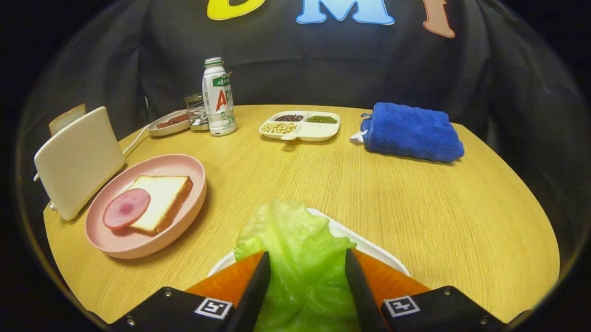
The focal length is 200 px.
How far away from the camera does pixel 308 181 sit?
261 mm

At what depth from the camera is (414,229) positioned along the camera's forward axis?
0.555 ft

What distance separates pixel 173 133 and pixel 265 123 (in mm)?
292

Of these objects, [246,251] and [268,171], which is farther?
[268,171]

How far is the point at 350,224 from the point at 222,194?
168 mm

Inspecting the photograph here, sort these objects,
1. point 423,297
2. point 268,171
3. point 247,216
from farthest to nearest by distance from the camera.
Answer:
point 268,171
point 247,216
point 423,297

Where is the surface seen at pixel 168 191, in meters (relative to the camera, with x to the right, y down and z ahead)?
(-0.165, 0.034, 0.216)

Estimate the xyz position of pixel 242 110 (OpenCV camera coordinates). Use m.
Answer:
(-0.178, -0.210, 0.620)

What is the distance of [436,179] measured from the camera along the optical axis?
0.772 ft

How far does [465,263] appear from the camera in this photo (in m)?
0.12

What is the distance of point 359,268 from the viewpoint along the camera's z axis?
0.326 feet

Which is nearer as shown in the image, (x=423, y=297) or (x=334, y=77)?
(x=423, y=297)

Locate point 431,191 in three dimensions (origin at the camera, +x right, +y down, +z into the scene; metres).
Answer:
(0.179, 0.036, 0.216)

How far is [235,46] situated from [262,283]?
2.738ft

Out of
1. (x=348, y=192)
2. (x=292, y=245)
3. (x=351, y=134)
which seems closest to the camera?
(x=292, y=245)

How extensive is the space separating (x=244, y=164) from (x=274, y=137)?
10.1 cm

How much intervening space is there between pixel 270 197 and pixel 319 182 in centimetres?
6.8

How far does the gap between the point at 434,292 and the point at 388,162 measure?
25.3cm

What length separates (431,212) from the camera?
185mm

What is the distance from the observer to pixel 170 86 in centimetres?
74.1

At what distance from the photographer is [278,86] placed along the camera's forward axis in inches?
27.20

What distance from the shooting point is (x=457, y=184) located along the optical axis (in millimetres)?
223

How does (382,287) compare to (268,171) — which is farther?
(268,171)
